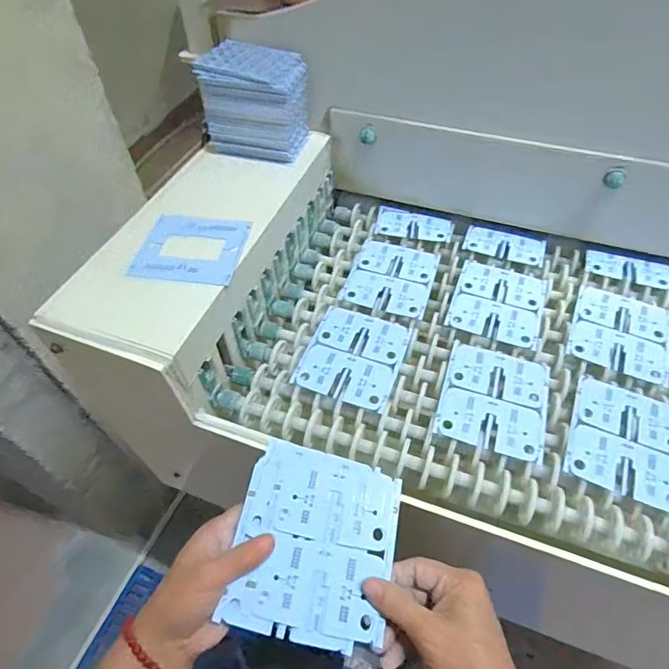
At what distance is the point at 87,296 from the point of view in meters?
0.483

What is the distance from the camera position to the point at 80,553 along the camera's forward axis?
1351mm

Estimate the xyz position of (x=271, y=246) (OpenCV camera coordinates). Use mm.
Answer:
(-74, -103, 532)

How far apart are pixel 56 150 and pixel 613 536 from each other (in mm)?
838

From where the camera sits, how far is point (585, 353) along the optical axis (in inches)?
20.11

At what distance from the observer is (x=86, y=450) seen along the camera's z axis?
0.985 m

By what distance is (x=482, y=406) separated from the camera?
0.470m

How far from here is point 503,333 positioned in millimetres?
532

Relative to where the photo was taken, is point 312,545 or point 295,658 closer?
point 312,545

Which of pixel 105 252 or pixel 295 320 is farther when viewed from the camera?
pixel 295 320

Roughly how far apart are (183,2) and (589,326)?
0.669m

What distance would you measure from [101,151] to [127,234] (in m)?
0.319

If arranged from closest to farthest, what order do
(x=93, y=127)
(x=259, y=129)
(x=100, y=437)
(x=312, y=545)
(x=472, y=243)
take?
(x=312, y=545)
(x=259, y=129)
(x=472, y=243)
(x=93, y=127)
(x=100, y=437)

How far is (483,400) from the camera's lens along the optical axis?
0.474 m

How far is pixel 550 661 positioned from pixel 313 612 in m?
1.116

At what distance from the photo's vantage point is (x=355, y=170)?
66.3 centimetres

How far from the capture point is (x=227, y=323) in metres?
0.479

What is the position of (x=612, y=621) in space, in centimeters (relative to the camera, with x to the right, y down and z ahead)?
(66.0, 68.3, 108.2)

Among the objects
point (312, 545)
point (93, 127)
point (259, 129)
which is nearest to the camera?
point (312, 545)

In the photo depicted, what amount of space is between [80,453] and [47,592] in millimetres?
653

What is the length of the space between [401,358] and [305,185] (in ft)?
0.834

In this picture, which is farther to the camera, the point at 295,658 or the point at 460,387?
the point at 295,658

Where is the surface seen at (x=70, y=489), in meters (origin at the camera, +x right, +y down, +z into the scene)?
(-0.576, 0.338, 0.994)
